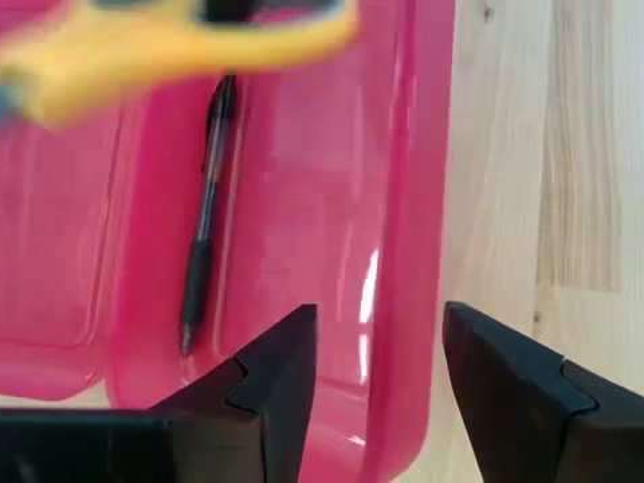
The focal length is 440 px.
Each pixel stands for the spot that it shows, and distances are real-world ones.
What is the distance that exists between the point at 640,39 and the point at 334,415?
0.219 meters

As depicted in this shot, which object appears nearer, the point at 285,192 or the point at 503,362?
the point at 503,362

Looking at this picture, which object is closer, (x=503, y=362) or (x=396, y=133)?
(x=503, y=362)

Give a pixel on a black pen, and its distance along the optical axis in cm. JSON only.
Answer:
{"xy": [204, 216], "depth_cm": 20.8}

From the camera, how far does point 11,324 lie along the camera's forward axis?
0.213 metres

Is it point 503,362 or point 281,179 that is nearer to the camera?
point 503,362

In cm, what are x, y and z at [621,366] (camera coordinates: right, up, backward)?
(12.6, -5.3, -17.9)

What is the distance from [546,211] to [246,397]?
17.5 centimetres

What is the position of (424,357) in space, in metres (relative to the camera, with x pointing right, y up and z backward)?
(0.044, -0.050, -0.185)

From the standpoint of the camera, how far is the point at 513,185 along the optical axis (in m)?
0.195

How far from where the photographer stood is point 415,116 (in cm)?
19.9

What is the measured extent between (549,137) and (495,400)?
6.27 inches

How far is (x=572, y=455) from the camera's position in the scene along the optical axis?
5.5cm

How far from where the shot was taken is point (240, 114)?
21.6 cm

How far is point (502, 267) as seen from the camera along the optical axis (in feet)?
0.628

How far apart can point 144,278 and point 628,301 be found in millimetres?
213

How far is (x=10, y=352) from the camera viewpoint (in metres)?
0.211

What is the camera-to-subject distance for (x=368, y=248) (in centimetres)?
19.6
